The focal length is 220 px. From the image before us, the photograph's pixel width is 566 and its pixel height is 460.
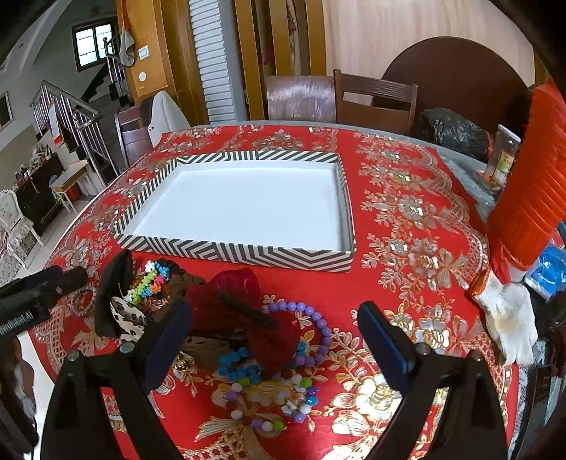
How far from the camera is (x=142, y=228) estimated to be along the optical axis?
31.1 centimetres

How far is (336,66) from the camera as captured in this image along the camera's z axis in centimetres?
81.6

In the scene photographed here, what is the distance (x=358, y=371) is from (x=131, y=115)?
137.2 cm

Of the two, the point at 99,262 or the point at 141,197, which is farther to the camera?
the point at 141,197

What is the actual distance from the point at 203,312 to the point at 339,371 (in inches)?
5.14

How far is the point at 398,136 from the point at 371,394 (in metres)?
0.646

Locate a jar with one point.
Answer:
(502, 156)

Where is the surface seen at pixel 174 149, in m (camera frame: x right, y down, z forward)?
(-0.288, -0.272, 0.547)

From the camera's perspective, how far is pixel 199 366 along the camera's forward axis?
6.72 inches

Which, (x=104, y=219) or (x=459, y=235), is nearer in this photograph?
(x=459, y=235)

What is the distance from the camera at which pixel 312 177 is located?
1.177 feet

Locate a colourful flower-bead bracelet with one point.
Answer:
(149,283)

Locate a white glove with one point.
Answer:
[509,318]

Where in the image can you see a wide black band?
[111, 294]

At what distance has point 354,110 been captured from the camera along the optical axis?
2.535ft

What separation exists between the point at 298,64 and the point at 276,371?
1233 millimetres

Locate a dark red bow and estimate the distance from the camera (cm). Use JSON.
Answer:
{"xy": [249, 302], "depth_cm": 18.8}

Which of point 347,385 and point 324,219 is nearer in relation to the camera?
point 347,385

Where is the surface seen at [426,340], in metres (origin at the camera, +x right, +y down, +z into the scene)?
(0.155, 0.100, 0.163)

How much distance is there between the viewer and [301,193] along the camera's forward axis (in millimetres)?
330

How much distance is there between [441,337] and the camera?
16.0 centimetres

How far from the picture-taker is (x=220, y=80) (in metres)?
0.932

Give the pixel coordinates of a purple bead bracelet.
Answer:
[315, 318]
